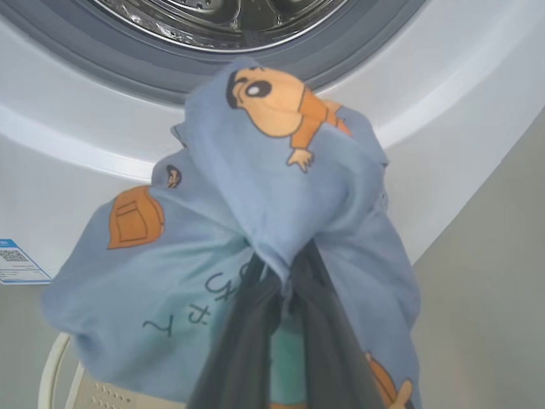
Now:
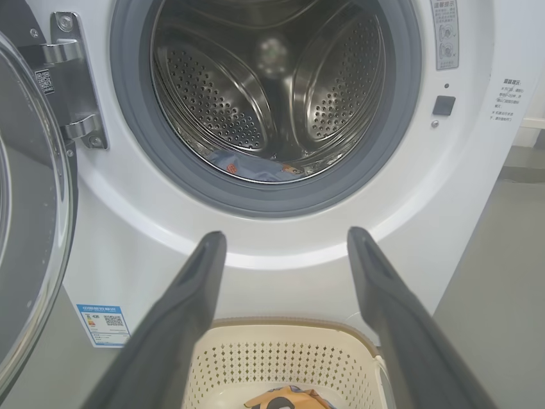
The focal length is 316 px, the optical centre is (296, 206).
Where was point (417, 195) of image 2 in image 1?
[453, 78]
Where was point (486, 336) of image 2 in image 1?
[480, 257]
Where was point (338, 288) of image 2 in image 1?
hidden
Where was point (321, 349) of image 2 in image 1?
hidden
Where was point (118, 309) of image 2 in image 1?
[12, 242]
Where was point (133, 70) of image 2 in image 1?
out of view
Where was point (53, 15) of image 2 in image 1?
out of view
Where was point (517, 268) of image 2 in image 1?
[517, 180]
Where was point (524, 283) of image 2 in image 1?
[522, 197]
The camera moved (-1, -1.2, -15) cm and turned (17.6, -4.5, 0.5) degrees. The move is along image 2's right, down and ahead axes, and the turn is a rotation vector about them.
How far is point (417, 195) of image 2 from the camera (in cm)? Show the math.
Match in image 1: (453, 78)
Lens distortion: small
Corrected for the turn = (453, 78) rotated by (-17.6, 4.5, -0.5) degrees = (472, 177)
Shift in x = 472 - 417 = 55 px
Pixels from centre = 472 - 296 = 176 px
Depth = (focal length × move right - pixels from centre × move ahead) / shift = (316 × (-1) - 176 × (-15)) / 55 = (-316 - (-2640)) / 55 = 2324 / 55 = 42.3 cm
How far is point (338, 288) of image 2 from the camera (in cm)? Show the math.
Match in image 1: hidden, so can't triangulate
Depth by eye ≈ 48.4 cm
